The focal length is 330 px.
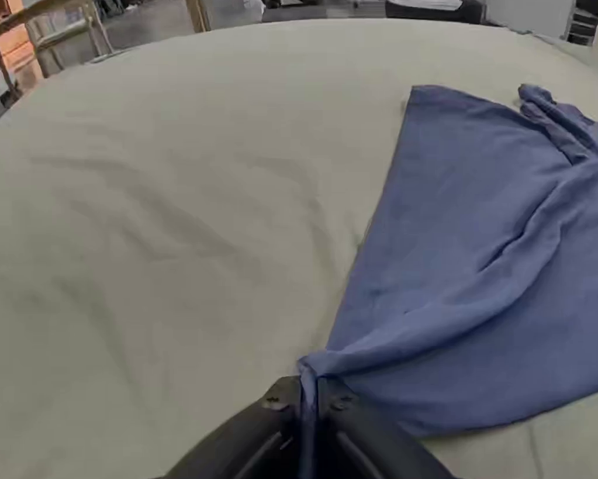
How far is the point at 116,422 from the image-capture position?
0.555 ft

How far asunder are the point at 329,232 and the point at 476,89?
1.266 ft

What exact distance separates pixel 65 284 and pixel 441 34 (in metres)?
0.889

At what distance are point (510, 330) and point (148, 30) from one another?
4.504m

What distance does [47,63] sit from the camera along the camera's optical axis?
2.046 m

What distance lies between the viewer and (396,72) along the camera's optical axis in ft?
1.582

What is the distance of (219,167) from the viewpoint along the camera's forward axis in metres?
0.331

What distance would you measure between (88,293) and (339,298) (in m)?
0.201

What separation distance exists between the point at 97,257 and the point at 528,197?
15.60 inches

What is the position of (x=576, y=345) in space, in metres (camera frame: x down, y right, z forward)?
(0.072, 0.186, 0.165)

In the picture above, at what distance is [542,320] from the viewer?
18.7cm

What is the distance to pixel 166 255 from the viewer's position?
0.845 feet

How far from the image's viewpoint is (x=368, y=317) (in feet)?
0.668

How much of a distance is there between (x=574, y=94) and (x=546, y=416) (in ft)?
2.056

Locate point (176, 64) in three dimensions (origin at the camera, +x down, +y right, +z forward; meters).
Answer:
(-0.365, -0.258, 0.604)

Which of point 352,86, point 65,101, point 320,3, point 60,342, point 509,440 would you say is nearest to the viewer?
point 509,440

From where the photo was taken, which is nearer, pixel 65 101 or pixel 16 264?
pixel 16 264

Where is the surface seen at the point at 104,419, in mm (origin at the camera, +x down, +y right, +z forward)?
(115, -125, 170)

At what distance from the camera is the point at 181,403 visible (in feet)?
0.583

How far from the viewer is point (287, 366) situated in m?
0.190

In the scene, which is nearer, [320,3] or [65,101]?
[65,101]

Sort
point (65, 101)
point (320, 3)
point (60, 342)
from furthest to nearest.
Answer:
point (320, 3)
point (65, 101)
point (60, 342)

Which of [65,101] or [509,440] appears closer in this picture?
[509,440]
